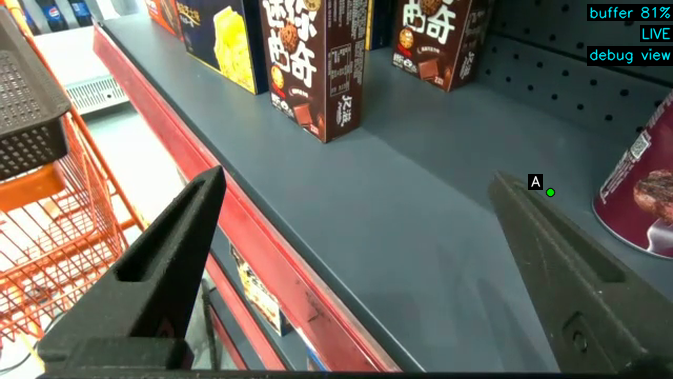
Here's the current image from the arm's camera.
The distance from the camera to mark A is 280mm.
